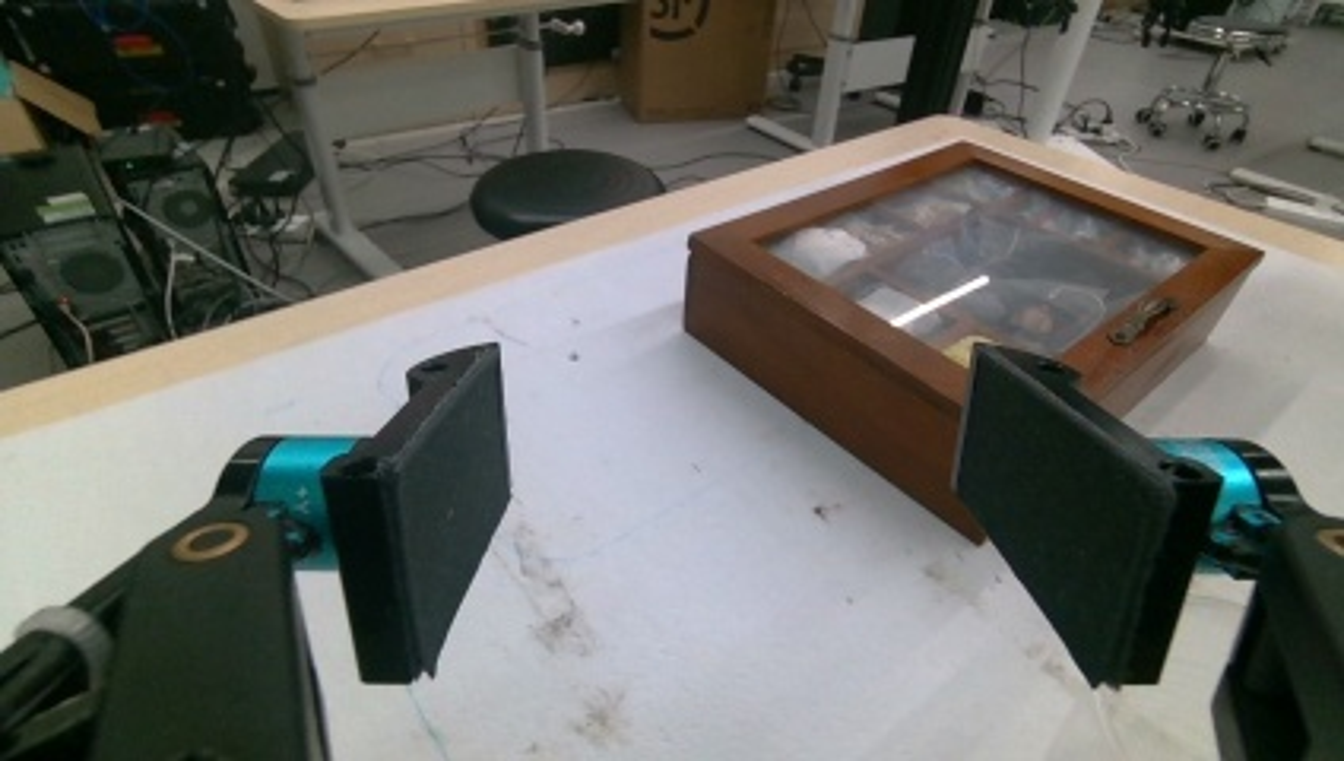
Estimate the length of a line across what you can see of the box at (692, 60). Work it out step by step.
True size ≈ 55.7 cm
Edge pixels: (622, 60), (768, 60)
Apparent size = 768 - 622 = 146 px
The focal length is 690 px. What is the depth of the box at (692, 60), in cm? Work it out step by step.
Depth = focal length * true size / apparent size = 690 * 55.7 / 146 = 263.2 cm
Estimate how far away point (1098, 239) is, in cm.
40.4
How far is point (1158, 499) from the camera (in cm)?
6.6
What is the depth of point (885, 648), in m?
0.246
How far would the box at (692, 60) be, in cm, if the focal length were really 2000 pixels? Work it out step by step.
Depth = focal length * true size / apparent size = 2000 * 55.7 / 146 = 763.0 cm
